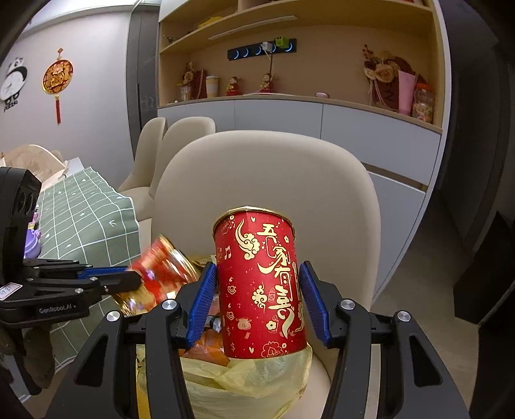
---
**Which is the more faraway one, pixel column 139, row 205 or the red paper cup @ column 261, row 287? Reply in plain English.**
From the camera's viewpoint, the farther of pixel column 139, row 205 and the red paper cup @ column 261, row 287 is pixel column 139, row 205.

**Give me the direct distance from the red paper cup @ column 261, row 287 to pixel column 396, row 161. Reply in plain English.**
The estimated distance from pixel column 396, row 161 to the red paper cup @ column 261, row 287 is 640 mm.

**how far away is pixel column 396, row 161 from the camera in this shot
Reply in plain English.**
Pixel column 396, row 161 is at a depth of 510 mm.

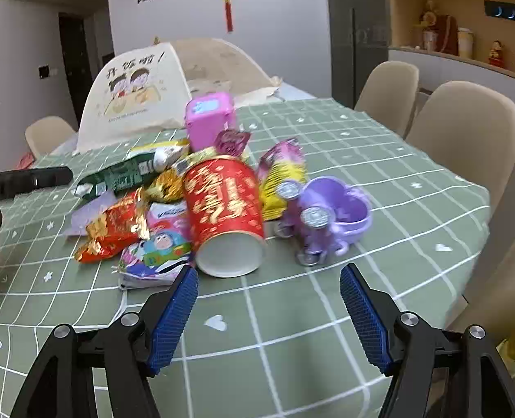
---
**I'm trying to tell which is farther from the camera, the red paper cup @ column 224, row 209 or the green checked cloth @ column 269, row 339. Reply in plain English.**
Out of the red paper cup @ column 224, row 209 and the green checked cloth @ column 269, row 339, the one further from the camera is the red paper cup.

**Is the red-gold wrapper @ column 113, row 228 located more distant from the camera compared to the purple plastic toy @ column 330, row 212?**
yes

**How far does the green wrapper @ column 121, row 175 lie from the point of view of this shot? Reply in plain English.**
Measured from the camera, the green wrapper @ column 121, row 175 is 287 mm away.

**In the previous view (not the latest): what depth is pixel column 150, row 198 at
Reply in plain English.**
Pixel column 150, row 198 sits 915 mm from the camera.

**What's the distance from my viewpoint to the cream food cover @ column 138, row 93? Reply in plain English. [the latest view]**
Looking through the camera, the cream food cover @ column 138, row 93 is about 522 mm away.

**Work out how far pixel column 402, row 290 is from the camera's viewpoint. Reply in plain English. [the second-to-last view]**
Pixel column 402, row 290 sits 1001 mm from the camera.

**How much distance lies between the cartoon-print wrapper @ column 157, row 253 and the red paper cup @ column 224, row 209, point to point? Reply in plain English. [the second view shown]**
The red paper cup @ column 224, row 209 lies at a distance from the cartoon-print wrapper @ column 157, row 253 of about 72 mm.

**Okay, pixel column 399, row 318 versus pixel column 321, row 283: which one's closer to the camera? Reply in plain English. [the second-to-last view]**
When pixel column 399, row 318 and pixel column 321, row 283 are compared by distance to the camera, the closer is pixel column 399, row 318.

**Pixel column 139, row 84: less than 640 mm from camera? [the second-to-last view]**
no

